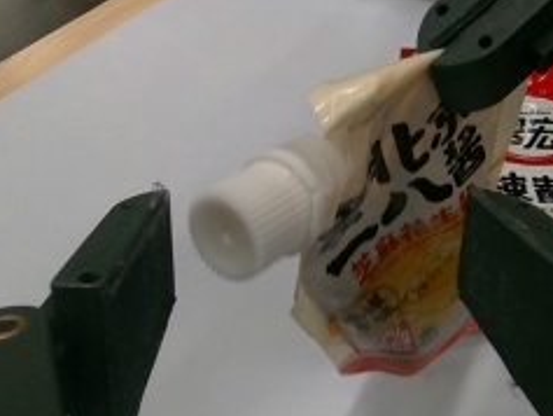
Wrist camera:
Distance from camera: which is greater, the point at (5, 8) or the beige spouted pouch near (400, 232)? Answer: The point at (5, 8) is the farther one.
